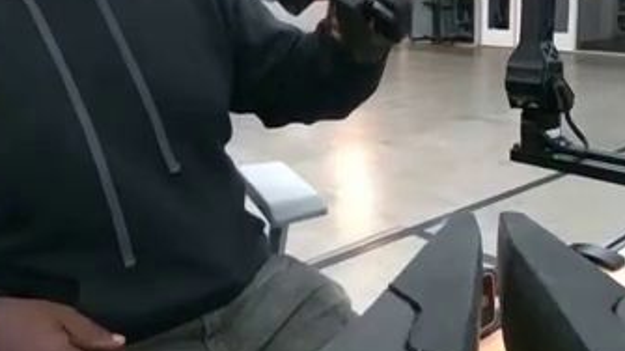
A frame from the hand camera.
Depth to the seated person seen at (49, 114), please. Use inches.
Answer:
21.6 in
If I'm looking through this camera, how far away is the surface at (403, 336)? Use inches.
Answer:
2.5 in
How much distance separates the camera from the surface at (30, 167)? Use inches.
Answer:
21.5 in
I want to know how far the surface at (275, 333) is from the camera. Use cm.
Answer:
64.5 cm
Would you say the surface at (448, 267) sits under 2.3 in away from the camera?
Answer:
no
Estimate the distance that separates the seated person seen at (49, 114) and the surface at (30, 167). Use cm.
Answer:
4.5 cm
